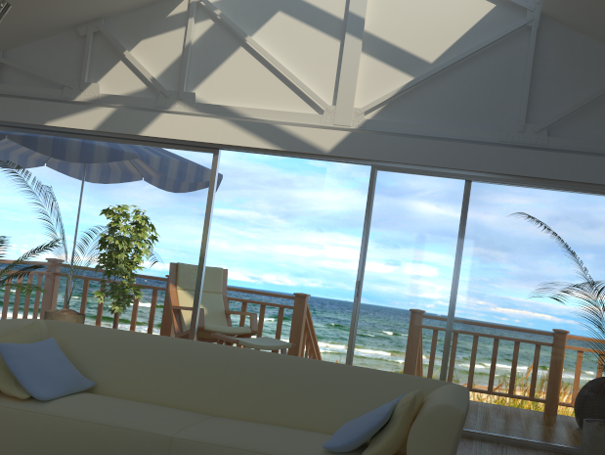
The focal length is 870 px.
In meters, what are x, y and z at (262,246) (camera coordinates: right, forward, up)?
(-0.62, 13.47, -0.29)

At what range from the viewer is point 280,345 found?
7.51 meters

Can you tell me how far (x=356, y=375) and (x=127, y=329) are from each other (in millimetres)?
3355

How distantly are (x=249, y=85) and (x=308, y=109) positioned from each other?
0.53 meters

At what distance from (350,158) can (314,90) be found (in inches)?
25.3

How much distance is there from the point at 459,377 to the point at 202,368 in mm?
2749

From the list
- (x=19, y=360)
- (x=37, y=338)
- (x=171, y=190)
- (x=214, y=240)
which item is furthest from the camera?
(x=214, y=240)

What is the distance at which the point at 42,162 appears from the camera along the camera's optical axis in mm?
7470

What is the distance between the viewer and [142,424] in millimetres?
3814

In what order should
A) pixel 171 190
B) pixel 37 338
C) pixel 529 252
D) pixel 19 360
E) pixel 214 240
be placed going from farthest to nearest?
pixel 214 240 → pixel 171 190 → pixel 529 252 → pixel 37 338 → pixel 19 360

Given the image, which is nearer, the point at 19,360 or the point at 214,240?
the point at 19,360

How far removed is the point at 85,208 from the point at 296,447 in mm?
4227

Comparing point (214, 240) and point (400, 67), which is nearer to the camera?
point (400, 67)

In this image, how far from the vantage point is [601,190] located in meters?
6.38

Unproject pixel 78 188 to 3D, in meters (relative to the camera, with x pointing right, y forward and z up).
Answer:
(-1.89, 7.38, 0.33)

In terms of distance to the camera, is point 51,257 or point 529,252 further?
point 51,257

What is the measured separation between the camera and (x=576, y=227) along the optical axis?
6422mm

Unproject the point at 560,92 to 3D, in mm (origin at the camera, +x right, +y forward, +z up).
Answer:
(1950, 6542, 1018)

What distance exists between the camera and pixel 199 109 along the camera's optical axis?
23.3 feet

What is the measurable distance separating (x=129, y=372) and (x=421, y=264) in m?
2.88

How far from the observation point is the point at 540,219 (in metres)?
6.49

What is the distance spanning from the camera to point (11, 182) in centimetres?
752

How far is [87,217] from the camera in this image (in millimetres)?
7346
